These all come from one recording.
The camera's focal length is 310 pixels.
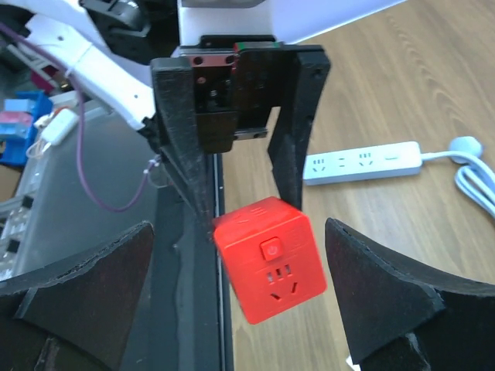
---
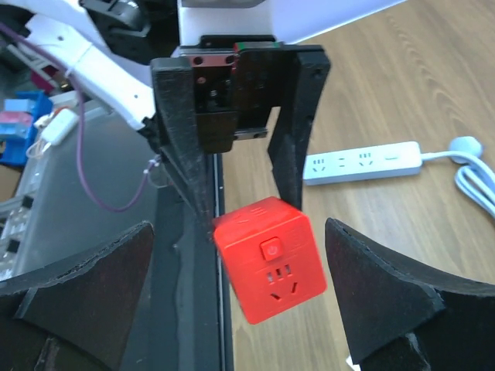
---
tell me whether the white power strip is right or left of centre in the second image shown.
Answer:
Right
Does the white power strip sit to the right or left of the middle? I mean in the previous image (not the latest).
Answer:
Right
